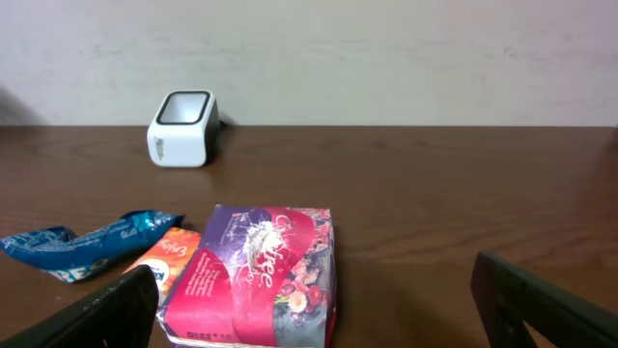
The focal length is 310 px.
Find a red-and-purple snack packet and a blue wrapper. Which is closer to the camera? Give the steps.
Red-and-purple snack packet: at (252, 296), depth ≈ 21.9 cm
Blue wrapper: at (71, 256), depth ≈ 27.4 cm
Comparison: 21.9 < 27.4
Closer to the camera: red-and-purple snack packet
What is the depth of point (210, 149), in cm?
49.7
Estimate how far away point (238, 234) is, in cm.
26.9
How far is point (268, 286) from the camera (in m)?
0.225
